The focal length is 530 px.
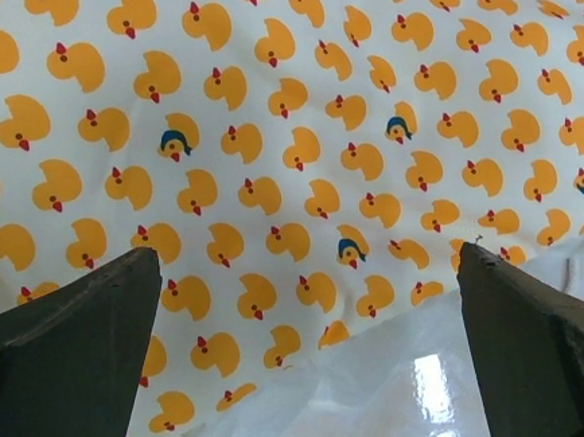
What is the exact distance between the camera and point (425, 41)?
0.210 m

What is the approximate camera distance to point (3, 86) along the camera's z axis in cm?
16.2

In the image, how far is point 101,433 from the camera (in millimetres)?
112

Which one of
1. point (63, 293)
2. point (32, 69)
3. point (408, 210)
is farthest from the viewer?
point (408, 210)

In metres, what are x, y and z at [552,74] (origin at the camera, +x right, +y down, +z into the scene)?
(0.107, -0.059, 0.210)

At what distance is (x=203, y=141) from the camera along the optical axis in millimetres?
186

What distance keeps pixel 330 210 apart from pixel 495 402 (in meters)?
0.099

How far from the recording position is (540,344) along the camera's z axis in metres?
0.095

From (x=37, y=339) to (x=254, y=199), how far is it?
11.5 centimetres

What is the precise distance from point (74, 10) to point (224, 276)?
0.101 meters

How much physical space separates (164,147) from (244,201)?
0.034 m

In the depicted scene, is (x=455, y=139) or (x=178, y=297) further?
(x=455, y=139)

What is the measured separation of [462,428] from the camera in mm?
323

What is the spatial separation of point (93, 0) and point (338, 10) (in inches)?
3.55

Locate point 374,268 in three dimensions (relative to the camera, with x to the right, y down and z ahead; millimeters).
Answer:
(32, 19, 204)

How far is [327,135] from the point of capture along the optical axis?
201 millimetres

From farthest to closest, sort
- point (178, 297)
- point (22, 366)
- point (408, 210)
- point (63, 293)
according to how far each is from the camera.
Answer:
point (408, 210), point (178, 297), point (63, 293), point (22, 366)

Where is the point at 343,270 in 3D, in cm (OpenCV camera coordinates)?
(2.0, 2.0, 20.1)

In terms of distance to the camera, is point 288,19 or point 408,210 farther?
point 408,210

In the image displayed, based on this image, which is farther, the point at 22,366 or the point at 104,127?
the point at 104,127

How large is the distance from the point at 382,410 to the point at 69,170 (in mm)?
230

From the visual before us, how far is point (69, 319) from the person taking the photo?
96mm

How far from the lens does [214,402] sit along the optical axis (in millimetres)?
187
